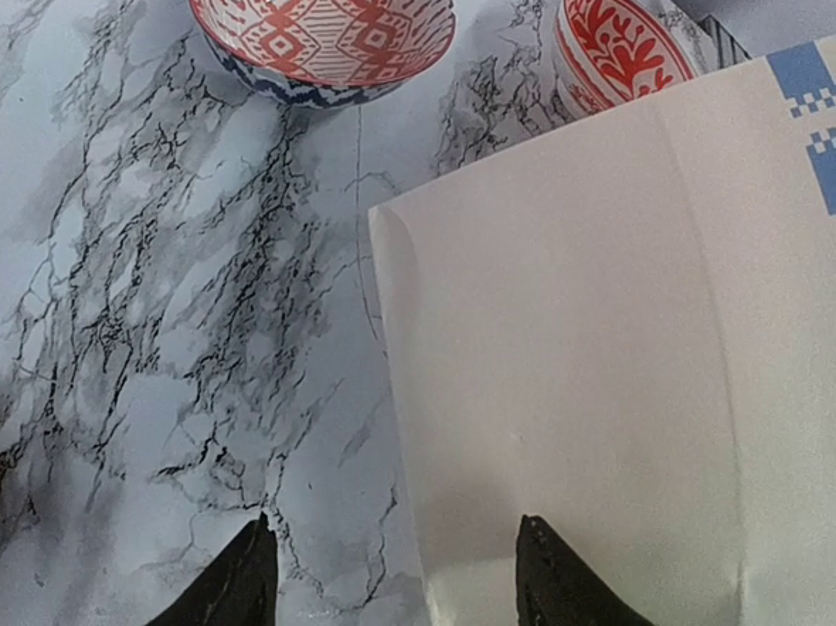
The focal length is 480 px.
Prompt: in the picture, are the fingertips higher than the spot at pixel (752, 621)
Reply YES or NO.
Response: YES

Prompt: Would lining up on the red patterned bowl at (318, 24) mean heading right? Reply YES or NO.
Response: NO

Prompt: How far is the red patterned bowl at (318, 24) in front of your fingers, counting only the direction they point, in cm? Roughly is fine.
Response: Around 20 cm

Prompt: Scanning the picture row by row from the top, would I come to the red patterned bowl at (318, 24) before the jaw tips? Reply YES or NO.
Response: YES

